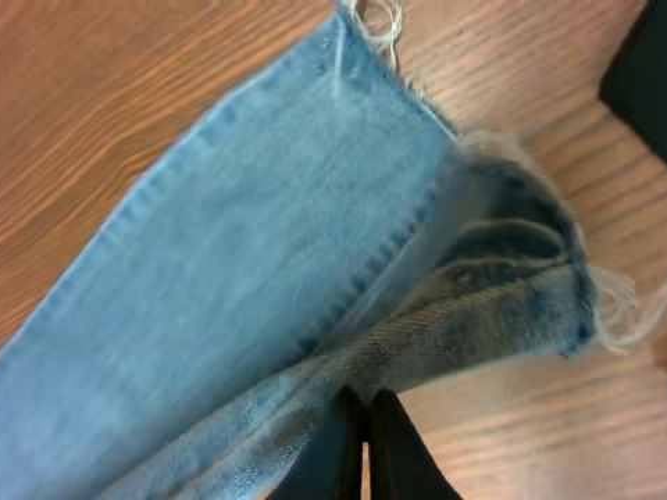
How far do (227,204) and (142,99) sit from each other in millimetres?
74

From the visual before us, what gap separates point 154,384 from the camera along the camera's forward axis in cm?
29.3

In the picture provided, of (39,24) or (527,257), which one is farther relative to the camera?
(39,24)

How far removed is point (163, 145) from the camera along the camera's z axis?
9.94 inches

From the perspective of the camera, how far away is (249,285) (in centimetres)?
25.4

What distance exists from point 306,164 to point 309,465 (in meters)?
0.181

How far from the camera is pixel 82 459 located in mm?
330

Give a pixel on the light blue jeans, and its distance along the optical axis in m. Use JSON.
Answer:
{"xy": [245, 250], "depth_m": 0.250}

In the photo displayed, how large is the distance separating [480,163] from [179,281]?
0.179 metres

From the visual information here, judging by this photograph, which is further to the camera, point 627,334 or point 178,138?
point 178,138

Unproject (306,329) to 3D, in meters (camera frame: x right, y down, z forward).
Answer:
(-0.014, 0.044, 0.249)

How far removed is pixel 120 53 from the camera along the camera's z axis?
248mm

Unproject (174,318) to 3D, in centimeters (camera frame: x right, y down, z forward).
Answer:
(-9.4, 4.1, 27.6)

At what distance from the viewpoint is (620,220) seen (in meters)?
0.192

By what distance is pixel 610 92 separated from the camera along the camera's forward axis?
0.586 ft

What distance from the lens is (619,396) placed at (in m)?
0.209

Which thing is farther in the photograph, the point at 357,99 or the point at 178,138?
the point at 178,138

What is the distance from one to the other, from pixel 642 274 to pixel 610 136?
0.210 feet
